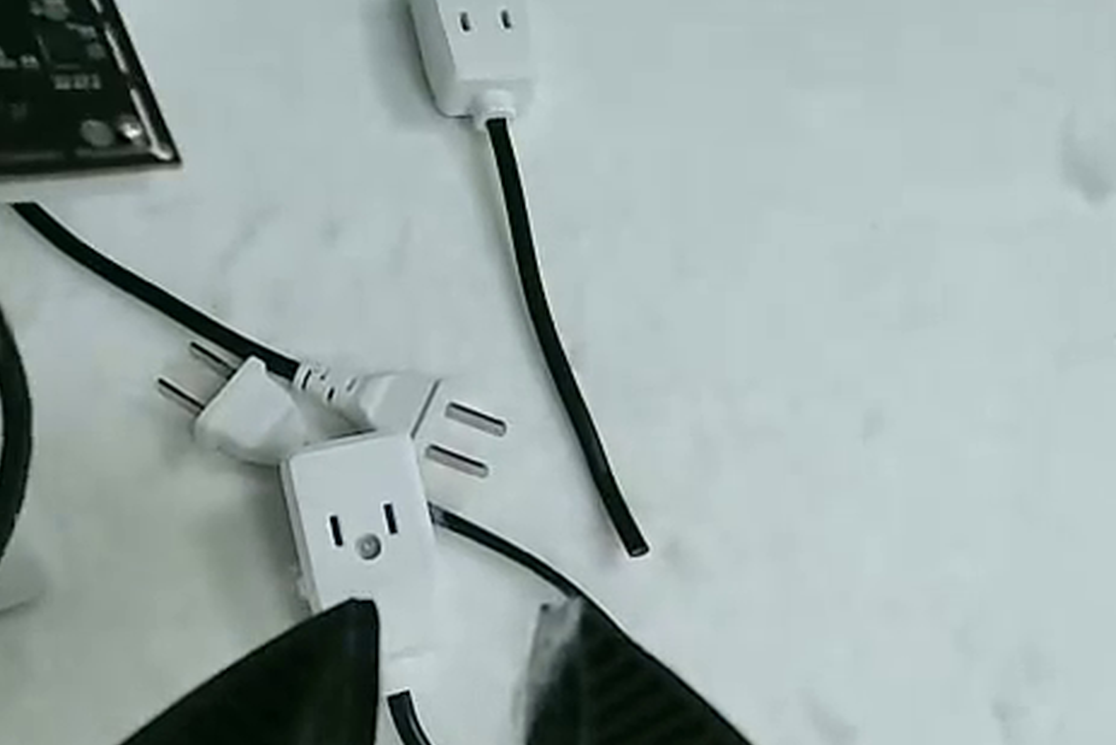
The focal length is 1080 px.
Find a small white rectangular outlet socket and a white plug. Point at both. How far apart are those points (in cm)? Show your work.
Small white rectangular outlet socket: at (355, 488), depth ≈ 23.6 cm
White plug: at (468, 6), depth ≈ 30.0 cm
Difference across the image ≈ 13.4 cm
Depth difference = 30.0 − 23.6 = 6.4 cm
Straight-line distance = √(difference across the image² + depth difference²) = √(13.4² + 6.4²) = 14.8 cm
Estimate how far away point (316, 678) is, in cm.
11.8
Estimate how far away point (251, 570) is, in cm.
25.3
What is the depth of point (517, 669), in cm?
25.4
